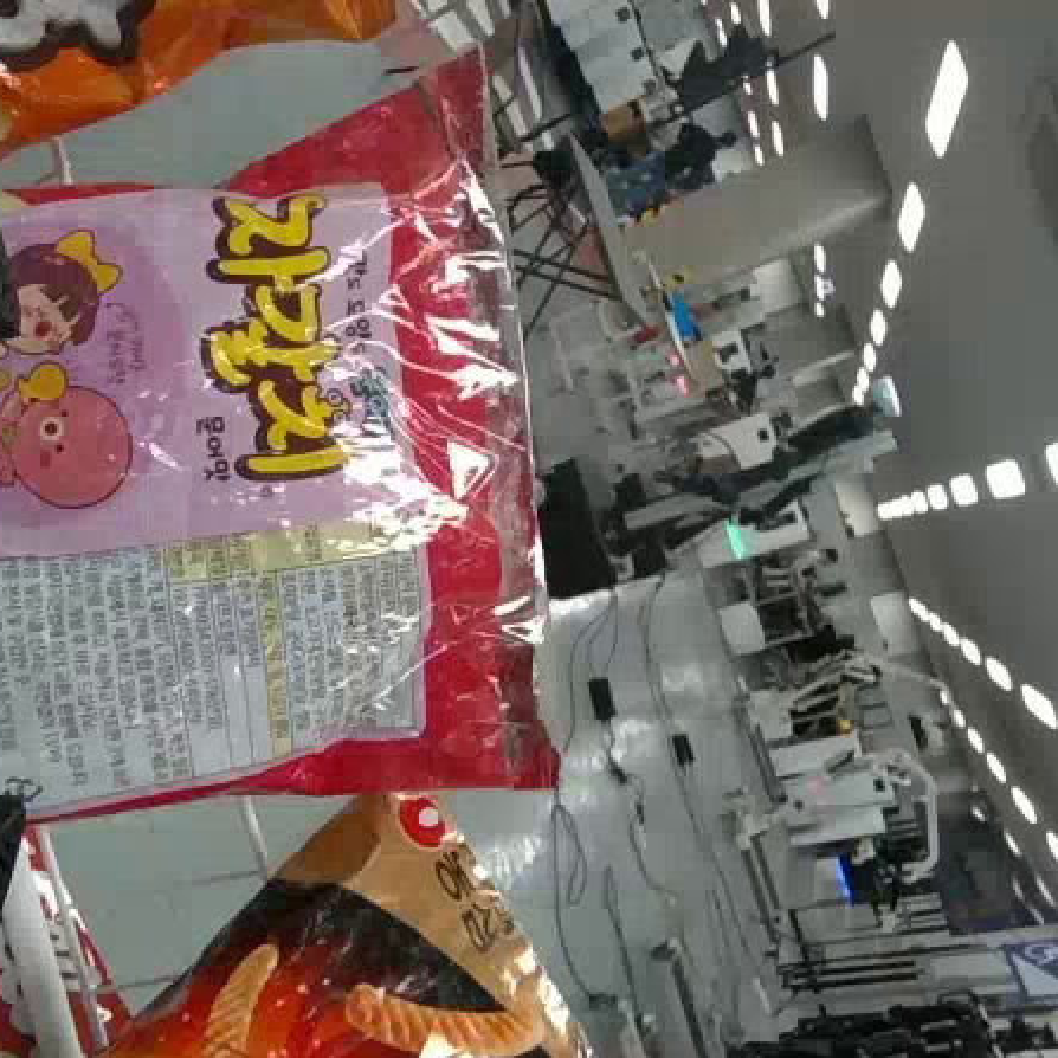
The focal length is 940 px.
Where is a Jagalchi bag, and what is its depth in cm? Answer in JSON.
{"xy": [155, 507], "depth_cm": 21.0}
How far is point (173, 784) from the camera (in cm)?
22.0
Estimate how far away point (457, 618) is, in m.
0.228
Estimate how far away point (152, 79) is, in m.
0.246
